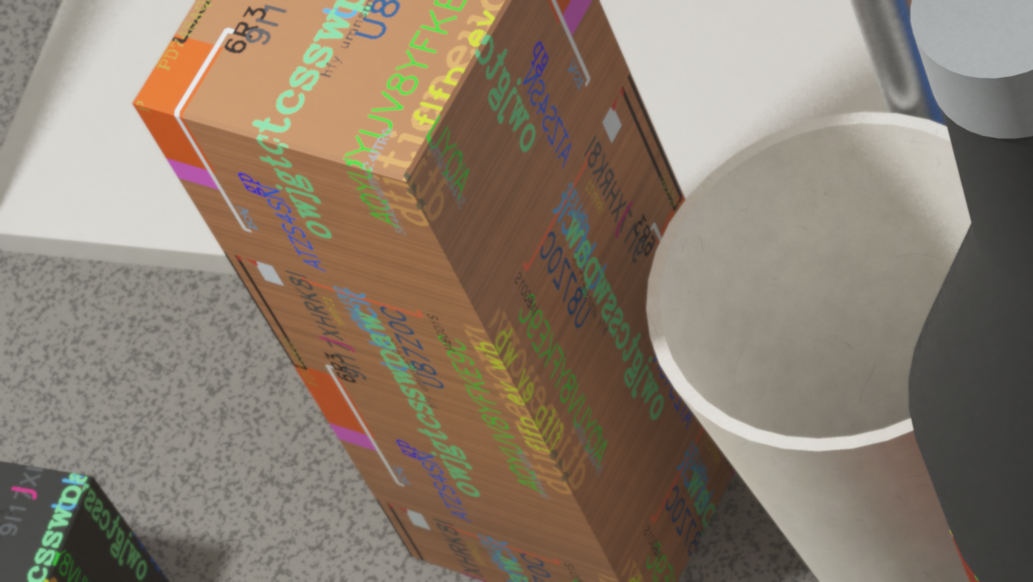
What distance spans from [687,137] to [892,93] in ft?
0.50

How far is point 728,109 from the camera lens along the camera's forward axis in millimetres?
995

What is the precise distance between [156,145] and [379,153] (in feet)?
0.91

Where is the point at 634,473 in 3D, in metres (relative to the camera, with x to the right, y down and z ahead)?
(0.027, 0.042, 0.896)

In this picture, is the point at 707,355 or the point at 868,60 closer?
the point at 707,355

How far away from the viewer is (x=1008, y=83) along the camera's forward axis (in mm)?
615

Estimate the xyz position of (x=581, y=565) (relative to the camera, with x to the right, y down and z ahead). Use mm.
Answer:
(15, 65, 907)

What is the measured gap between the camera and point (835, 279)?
891mm

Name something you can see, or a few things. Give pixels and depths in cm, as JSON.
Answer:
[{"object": "cup", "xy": [819, 331], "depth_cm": 90.1}]

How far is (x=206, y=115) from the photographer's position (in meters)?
0.79

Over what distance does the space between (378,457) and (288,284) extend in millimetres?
78

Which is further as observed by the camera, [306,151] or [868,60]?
[868,60]

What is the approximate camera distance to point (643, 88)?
1.01 meters

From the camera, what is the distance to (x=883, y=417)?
929 millimetres

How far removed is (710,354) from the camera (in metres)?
0.87

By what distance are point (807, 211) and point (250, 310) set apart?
19.8 cm

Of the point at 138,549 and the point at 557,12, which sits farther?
the point at 138,549

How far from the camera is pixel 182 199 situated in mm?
1030
